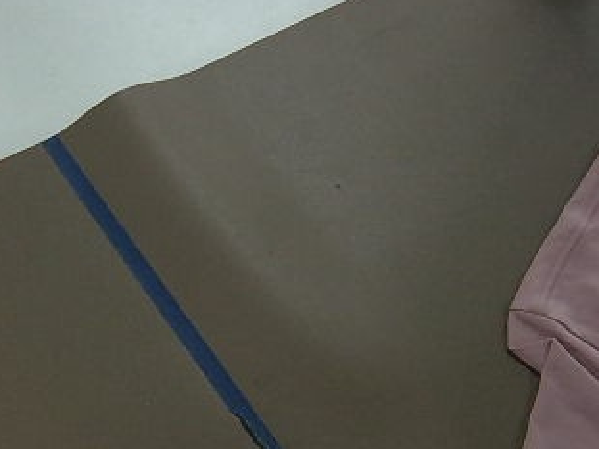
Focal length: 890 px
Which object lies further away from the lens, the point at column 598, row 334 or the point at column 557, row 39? The point at column 557, row 39.
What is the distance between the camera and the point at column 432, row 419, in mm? Approx. 432 millimetres.
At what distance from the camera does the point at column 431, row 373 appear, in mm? Approx. 445 millimetres.
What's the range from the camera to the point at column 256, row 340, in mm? Approx. 446 millimetres.
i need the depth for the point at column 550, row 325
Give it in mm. Approx. 461 millimetres.
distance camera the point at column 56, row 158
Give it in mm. Approx. 499 millimetres.
